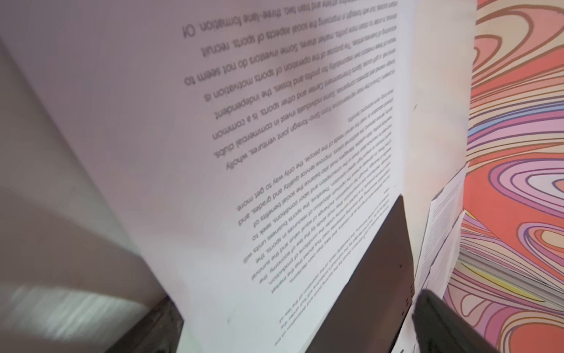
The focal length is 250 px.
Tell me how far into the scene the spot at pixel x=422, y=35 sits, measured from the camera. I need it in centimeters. 18.9 cm
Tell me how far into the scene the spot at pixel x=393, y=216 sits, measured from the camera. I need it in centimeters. 24.9 cm
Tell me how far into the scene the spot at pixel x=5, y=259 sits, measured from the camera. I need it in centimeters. 6.5 cm
